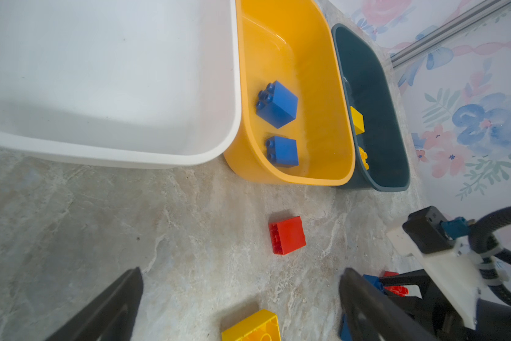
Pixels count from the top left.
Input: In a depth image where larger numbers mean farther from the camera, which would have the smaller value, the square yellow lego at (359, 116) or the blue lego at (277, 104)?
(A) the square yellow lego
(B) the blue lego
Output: B
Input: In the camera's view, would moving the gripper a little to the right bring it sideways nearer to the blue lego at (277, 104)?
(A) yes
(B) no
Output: A
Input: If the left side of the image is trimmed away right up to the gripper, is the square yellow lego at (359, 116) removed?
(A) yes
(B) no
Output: B
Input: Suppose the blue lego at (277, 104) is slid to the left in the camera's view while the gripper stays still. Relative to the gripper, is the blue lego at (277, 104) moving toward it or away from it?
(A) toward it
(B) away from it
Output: A
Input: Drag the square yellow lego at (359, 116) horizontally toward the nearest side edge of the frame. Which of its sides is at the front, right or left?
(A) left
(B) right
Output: B
